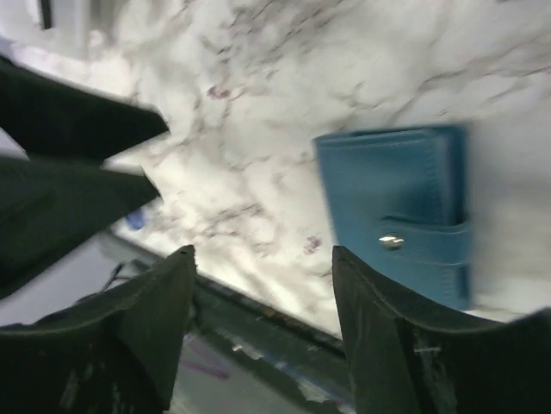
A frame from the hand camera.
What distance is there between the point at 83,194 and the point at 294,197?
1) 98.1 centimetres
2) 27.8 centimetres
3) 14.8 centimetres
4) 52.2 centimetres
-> 3
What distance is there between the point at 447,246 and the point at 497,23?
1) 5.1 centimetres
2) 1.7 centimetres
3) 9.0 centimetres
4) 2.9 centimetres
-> 3
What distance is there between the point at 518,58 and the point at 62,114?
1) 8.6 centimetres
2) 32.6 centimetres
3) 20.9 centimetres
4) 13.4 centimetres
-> 3
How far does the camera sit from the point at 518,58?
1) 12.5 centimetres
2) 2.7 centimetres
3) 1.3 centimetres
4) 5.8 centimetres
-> 1
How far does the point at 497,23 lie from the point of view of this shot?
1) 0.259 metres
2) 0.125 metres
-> 2
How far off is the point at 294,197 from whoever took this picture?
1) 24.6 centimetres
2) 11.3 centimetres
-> 1
